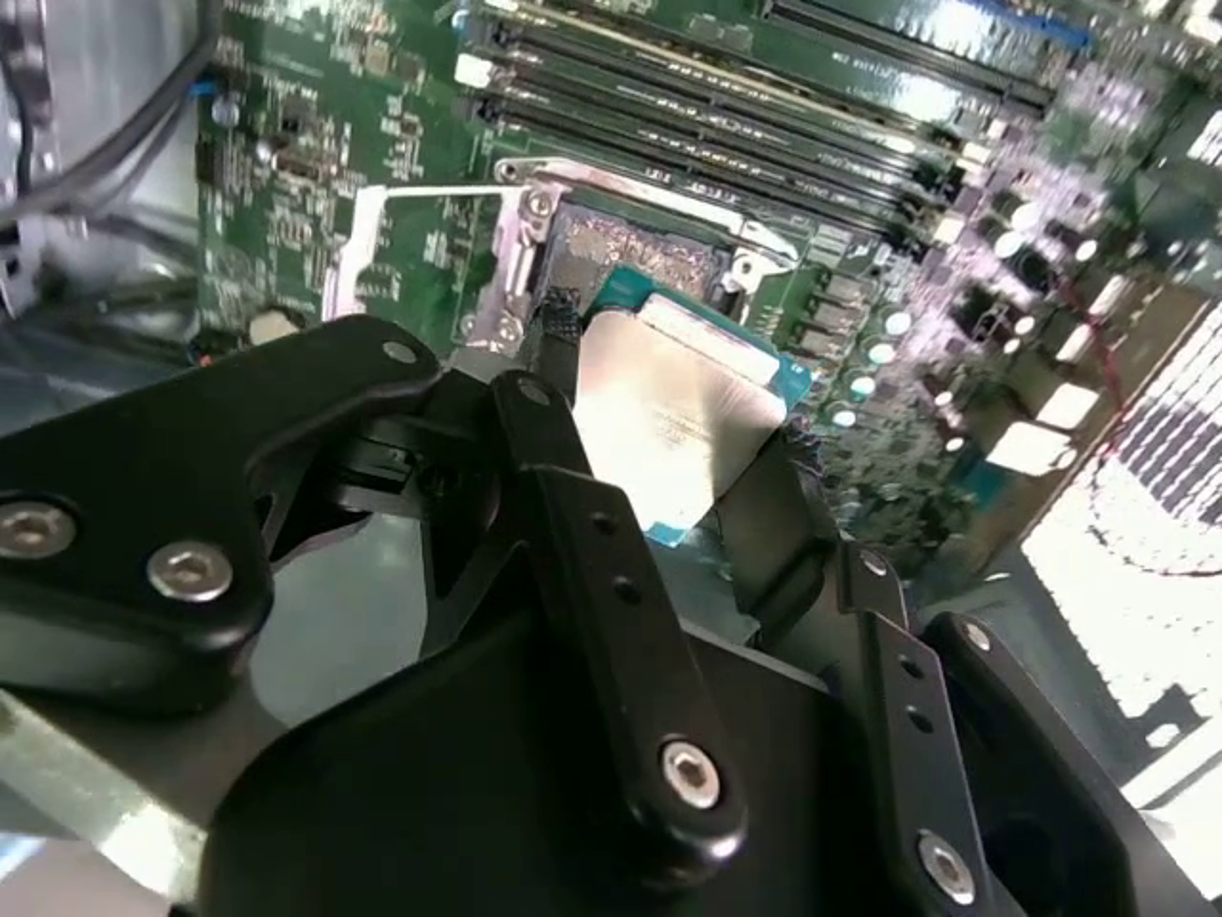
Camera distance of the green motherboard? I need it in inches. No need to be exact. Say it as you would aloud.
Nine inches.
